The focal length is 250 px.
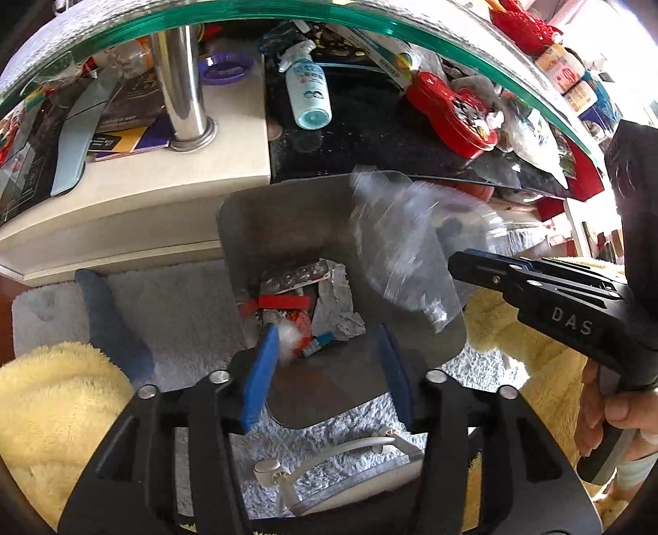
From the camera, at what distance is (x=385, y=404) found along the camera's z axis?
1.321ft

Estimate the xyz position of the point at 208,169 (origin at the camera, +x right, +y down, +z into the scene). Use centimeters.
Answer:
(-10.8, -8.6, 19.7)

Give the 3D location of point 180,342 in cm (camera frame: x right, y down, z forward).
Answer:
(-23.7, 12.2, 34.0)

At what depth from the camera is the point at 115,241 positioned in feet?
0.793

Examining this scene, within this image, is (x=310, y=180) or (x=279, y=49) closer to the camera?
(x=310, y=180)

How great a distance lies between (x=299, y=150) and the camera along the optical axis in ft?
0.774

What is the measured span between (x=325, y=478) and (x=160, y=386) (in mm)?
325

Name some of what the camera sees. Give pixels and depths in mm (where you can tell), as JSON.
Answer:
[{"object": "glass-topped table", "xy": [246, 12]}, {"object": "spray bottle", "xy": [309, 95], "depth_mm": 214}, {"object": "grey metal bin", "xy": [284, 222]}, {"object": "chrome leg", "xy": [183, 82], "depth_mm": 132}, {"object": "red tin", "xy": [449, 112], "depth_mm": 268}]

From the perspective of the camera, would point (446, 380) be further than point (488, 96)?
No

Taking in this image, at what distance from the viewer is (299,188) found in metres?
0.219

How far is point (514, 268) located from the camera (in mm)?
106

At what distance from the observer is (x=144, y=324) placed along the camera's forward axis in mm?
327

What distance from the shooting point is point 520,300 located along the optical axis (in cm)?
9.1

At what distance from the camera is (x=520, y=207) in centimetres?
53.6

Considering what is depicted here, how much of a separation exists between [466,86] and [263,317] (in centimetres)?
54.7

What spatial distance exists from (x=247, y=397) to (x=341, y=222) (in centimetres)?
27.0

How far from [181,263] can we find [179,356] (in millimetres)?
152

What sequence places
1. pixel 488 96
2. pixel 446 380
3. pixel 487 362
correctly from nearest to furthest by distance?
pixel 446 380 → pixel 488 96 → pixel 487 362
